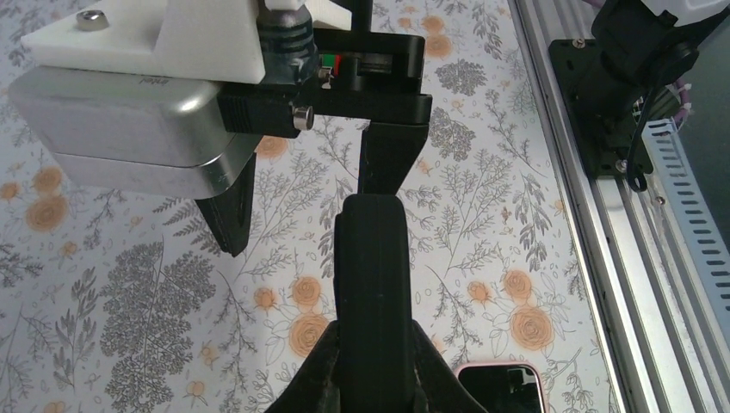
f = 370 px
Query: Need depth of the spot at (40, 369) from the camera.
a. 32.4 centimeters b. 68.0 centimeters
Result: a
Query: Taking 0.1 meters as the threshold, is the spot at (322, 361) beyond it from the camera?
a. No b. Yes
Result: a
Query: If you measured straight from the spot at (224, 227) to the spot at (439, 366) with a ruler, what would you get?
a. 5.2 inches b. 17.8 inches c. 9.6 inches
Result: a
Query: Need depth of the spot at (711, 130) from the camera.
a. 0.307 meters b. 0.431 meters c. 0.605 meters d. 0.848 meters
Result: b
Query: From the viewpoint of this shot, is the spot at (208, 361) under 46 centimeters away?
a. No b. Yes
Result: b
